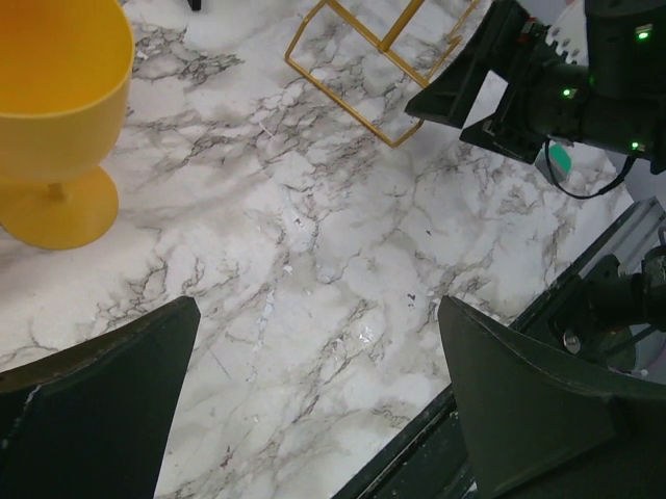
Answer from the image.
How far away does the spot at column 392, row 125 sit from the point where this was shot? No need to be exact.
Roughly 18 inches.
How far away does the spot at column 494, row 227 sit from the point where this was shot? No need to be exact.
Roughly 20 inches.
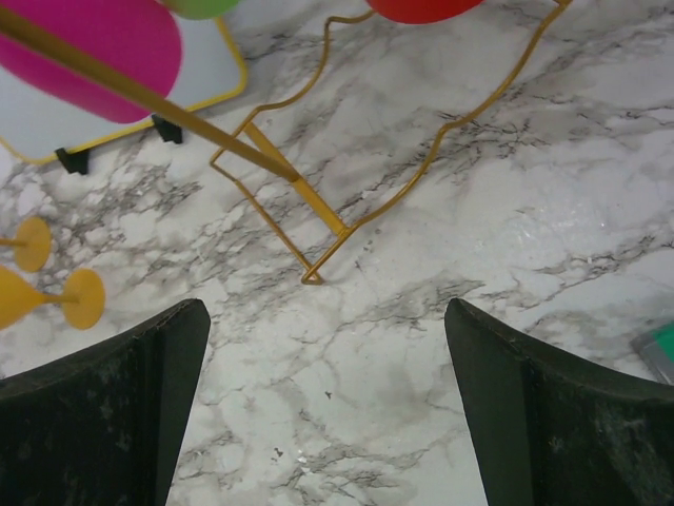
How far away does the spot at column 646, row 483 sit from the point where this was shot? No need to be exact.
Roughly 2 inches.
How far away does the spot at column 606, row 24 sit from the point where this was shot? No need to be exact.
Roughly 13 inches.
